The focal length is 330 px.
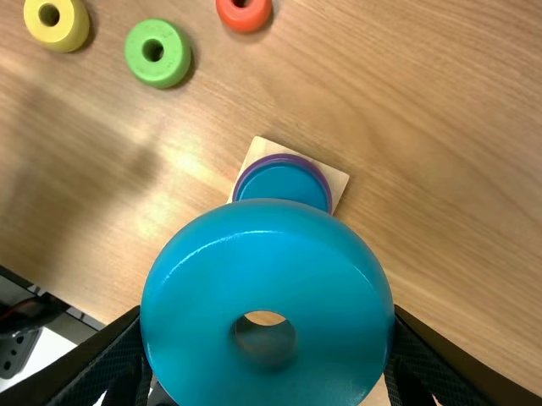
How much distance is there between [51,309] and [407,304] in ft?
1.156

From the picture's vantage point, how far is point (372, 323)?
0.071 m

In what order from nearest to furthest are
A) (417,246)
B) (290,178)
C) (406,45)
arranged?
(290,178), (406,45), (417,246)

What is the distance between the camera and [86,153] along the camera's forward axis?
11.60 inches

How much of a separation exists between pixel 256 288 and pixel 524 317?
1.098 ft

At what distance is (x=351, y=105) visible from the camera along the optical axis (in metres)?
0.274

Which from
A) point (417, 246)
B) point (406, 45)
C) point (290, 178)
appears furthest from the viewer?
point (417, 246)

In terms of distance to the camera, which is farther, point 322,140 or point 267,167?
point 322,140

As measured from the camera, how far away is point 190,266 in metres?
0.069

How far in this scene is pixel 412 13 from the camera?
26.0 centimetres

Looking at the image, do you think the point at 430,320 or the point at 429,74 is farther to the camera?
the point at 430,320

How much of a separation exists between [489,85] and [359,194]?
0.136 metres

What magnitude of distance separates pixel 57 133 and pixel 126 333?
28.6 centimetres

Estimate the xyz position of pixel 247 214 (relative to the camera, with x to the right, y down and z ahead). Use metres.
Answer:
(-0.004, 0.002, 0.069)

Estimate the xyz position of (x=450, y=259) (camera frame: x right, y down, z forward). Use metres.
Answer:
(0.164, 0.049, 0.289)

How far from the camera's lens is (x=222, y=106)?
28.1 centimetres

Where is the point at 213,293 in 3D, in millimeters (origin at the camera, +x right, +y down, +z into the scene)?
(-11, 19, 71)

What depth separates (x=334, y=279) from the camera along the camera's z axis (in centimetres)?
6.8

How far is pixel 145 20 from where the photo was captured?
10.08 inches

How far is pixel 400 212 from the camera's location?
0.935ft

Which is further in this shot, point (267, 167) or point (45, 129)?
point (45, 129)

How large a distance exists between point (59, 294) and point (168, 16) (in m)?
0.276

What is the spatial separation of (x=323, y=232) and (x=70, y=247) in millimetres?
313
